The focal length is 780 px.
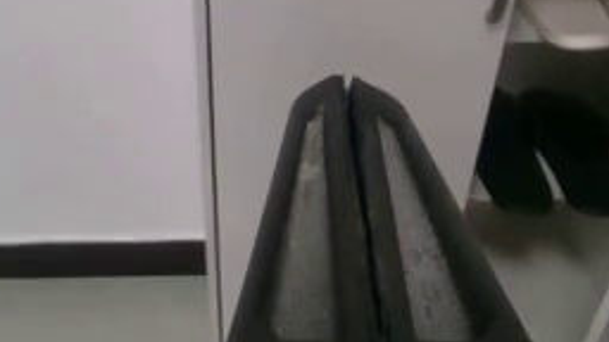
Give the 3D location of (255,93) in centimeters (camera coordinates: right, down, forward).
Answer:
(-3.8, -5.9, 59.4)

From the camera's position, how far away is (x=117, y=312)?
104.8cm

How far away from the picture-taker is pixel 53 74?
87.1cm

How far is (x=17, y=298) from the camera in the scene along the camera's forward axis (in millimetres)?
1054

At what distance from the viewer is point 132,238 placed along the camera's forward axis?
105.3cm

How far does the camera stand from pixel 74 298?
1.063m

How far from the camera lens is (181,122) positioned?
93.5 cm

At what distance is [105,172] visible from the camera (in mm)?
975

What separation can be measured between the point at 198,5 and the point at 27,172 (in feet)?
1.706

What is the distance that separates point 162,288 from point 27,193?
226 mm

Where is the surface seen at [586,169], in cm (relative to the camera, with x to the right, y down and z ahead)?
(29.0, -0.2, 81.5)

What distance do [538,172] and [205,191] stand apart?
361 millimetres

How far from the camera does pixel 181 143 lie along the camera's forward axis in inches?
37.48

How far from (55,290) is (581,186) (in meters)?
0.692

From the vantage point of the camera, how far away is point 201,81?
1.865ft

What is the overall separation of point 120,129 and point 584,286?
1.947ft

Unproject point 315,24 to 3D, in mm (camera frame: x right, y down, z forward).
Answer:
(7, -105, 560)
